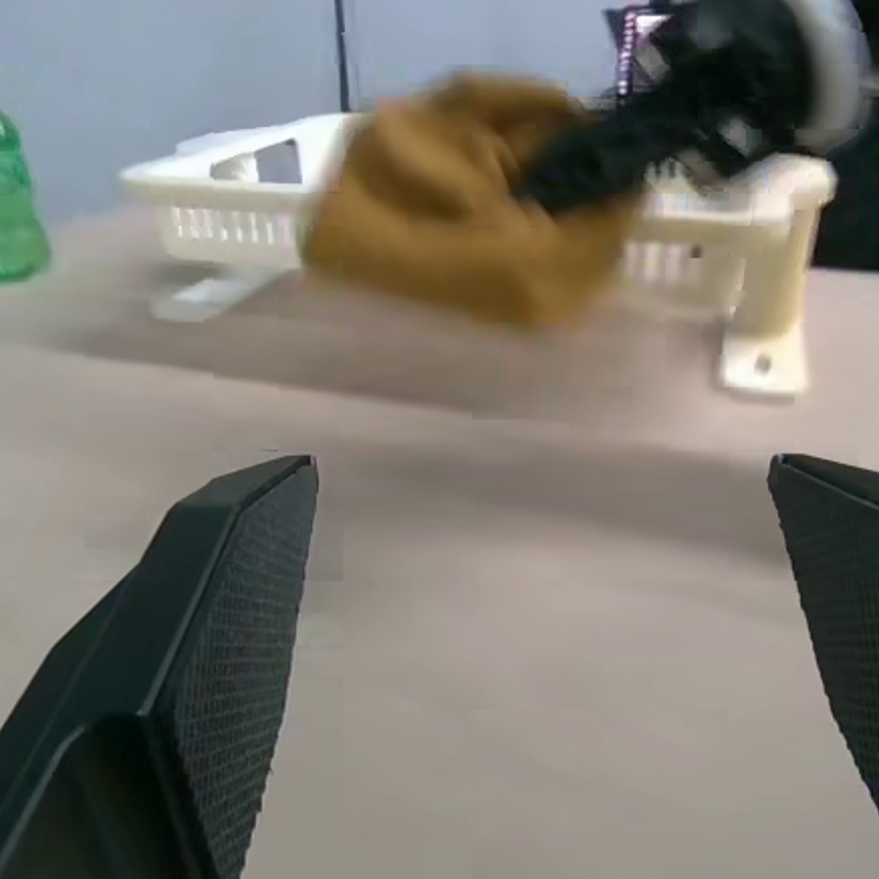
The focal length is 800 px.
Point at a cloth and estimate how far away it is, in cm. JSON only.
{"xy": [420, 222], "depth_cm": 21.8}
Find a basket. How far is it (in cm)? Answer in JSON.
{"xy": [728, 253], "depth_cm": 35.5}
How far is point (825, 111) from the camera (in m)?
0.230
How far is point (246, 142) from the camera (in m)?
0.563
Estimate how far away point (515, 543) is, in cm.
29.2
